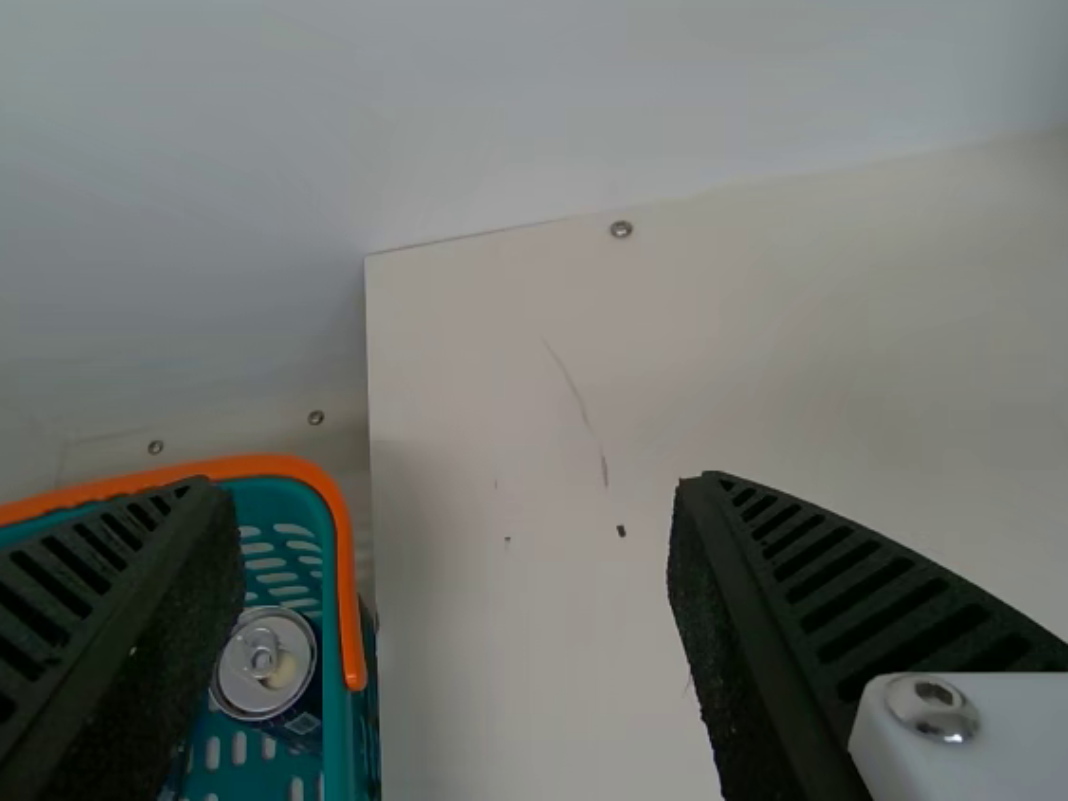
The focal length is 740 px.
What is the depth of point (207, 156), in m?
0.413
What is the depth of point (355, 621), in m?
0.302
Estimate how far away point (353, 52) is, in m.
0.373
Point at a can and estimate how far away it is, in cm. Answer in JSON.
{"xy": [266, 686], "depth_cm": 34.3}
